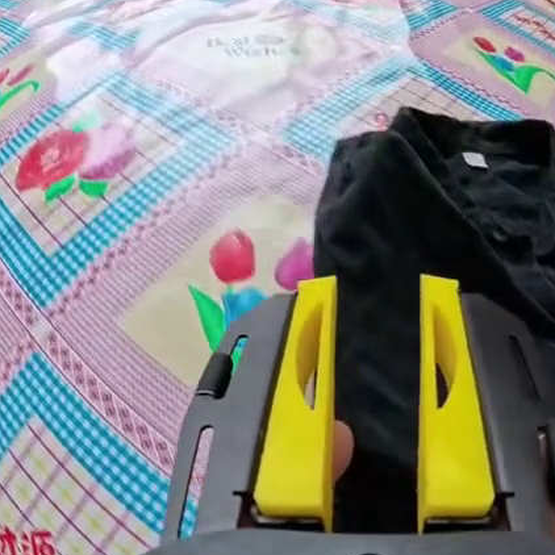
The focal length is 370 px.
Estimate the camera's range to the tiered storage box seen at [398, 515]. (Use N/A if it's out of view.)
N/A

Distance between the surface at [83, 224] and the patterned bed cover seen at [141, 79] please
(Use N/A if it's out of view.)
8.9 in

